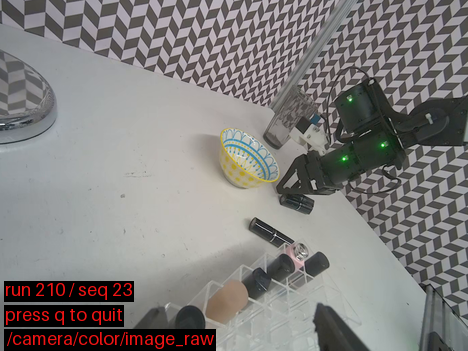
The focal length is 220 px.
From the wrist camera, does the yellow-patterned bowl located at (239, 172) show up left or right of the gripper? From what I can see, right.
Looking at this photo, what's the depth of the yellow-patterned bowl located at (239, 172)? That's 0.363 m.
